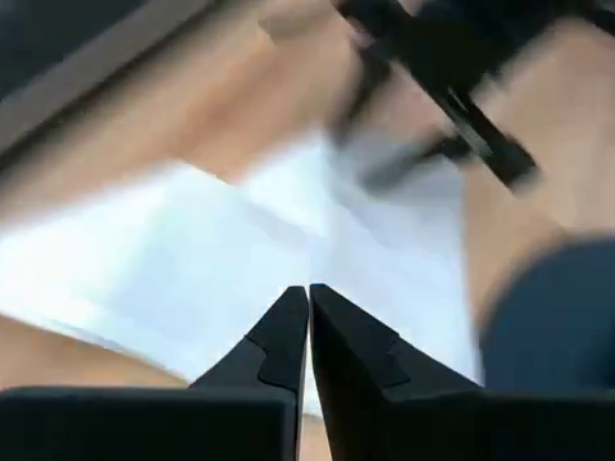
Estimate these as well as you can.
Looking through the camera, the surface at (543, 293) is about 32.8 cm away.
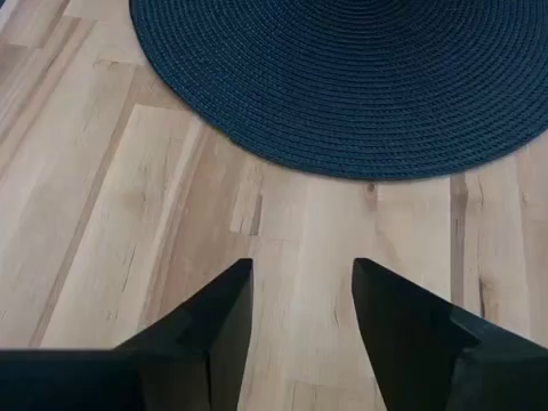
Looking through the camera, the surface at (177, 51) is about 27.8 cm away.
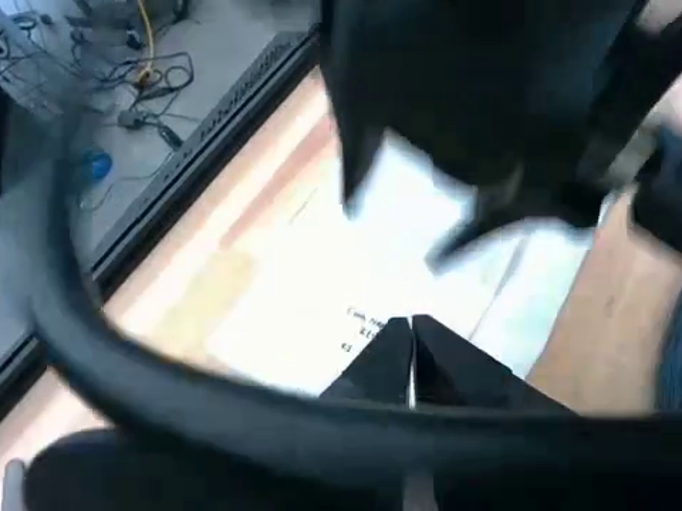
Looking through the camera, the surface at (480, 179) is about 9.5 cm away.
